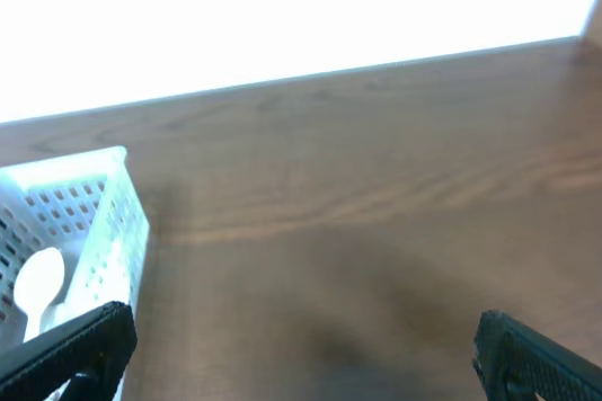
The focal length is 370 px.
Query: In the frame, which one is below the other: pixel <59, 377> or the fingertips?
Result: Pixel <59, 377>
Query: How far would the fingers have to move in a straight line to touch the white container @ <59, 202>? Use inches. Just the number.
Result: 13.3
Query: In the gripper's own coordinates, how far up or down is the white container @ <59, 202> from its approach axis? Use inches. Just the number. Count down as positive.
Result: 2.8
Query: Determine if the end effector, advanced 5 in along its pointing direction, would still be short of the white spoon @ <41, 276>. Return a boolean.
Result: True
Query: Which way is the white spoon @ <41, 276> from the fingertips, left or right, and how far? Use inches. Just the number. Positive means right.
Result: -9.0
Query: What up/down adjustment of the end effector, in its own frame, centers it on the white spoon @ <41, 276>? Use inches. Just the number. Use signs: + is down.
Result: 4.7
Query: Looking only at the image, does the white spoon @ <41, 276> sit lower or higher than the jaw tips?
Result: Higher
